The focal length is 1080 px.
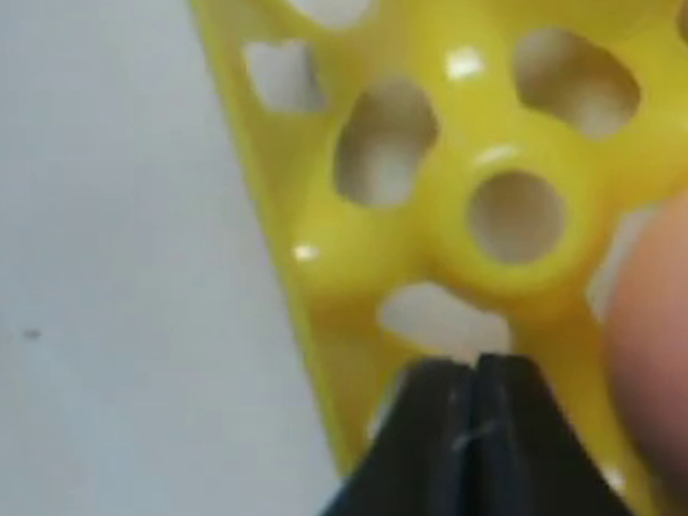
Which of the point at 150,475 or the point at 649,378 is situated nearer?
the point at 649,378

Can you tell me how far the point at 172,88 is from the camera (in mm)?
154

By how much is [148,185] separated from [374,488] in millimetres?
77

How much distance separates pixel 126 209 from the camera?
0.16 m

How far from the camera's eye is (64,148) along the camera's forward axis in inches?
6.13

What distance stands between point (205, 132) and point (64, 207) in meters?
0.02

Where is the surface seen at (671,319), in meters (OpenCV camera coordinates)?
(0.032, 0.006, 0.105)

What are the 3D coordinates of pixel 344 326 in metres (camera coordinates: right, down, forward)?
(0.000, 0.008, 0.131)

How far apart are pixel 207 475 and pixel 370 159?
0.05 metres

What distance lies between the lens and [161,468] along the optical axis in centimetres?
15.9

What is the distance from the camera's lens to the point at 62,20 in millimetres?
155

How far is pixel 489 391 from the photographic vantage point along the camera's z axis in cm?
10.8

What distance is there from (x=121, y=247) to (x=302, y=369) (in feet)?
0.10

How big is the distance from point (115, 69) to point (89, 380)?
4.3 centimetres

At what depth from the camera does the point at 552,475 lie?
91 millimetres

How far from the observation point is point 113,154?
0.509ft

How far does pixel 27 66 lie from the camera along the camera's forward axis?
0.510 ft

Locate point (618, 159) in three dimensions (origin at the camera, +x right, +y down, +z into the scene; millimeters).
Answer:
(32, -12, 125)

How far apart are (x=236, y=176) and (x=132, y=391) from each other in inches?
1.29

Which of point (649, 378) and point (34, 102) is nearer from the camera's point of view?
point (649, 378)

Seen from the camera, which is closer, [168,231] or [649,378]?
[649,378]
